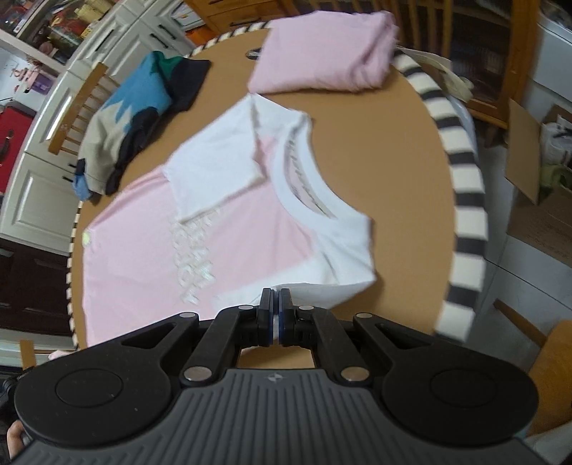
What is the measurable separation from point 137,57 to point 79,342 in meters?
1.274

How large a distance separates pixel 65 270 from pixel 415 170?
215.6 centimetres

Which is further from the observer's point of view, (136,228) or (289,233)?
(136,228)

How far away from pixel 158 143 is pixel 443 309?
1.737 feet

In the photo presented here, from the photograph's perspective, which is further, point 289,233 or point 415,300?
point 289,233

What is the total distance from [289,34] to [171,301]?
42.8cm

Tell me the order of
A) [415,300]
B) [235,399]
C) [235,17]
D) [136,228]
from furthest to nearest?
[235,17] > [136,228] > [415,300] > [235,399]

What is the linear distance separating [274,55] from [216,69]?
0.178m

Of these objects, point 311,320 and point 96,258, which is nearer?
point 311,320

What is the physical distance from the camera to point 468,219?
20.1 centimetres

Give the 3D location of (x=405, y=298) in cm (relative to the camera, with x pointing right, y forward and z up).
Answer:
(11.6, 21.4, -5.9)

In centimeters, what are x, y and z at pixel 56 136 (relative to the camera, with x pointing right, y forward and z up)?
(-95.8, 81.2, 41.9)

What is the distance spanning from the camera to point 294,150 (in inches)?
12.10

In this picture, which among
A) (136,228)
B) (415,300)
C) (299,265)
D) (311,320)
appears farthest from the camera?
(136,228)

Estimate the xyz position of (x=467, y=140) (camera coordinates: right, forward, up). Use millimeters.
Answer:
(201, 215, 97)

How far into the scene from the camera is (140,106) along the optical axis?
1.476 ft

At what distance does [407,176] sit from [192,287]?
0.937 ft

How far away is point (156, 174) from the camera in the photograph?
422 mm

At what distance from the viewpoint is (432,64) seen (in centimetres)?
45.3

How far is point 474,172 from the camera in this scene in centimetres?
20.5

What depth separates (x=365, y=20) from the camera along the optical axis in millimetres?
254

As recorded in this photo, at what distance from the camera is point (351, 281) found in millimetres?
237

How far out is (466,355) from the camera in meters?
0.053
